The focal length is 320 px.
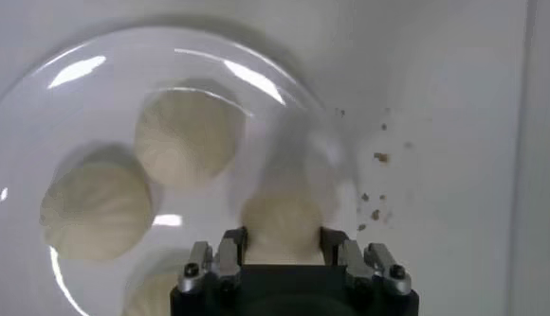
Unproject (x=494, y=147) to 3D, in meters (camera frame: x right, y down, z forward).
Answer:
(0.227, -0.011, 0.328)

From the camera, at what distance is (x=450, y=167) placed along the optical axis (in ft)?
1.049

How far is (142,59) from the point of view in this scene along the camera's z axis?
0.252 metres

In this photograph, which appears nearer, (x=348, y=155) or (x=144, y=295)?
(x=144, y=295)

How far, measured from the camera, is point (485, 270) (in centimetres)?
32.8

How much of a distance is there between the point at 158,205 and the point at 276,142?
11.7 cm

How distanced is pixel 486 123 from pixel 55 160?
0.406 m

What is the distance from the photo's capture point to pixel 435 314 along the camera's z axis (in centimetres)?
32.0

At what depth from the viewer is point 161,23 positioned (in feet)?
0.900

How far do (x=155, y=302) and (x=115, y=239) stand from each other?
5.8cm

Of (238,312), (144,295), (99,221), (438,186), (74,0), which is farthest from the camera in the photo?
(438,186)

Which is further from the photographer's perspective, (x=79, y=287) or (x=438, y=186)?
(x=438, y=186)

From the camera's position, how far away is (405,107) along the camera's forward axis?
311mm

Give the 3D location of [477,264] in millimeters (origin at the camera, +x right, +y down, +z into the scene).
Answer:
(211, 111, 327)

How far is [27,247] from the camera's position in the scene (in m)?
0.249

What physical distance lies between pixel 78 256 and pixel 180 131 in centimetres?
11.8

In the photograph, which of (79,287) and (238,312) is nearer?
(238,312)

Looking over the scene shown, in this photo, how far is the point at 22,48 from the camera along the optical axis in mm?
257

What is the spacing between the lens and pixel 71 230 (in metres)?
0.216

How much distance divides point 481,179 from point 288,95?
22.2cm

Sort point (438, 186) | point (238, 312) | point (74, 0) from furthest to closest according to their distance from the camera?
point (438, 186) → point (74, 0) → point (238, 312)

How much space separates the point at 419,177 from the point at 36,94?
343 millimetres

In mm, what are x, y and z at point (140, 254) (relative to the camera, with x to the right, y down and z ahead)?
(-117, 85, 269)
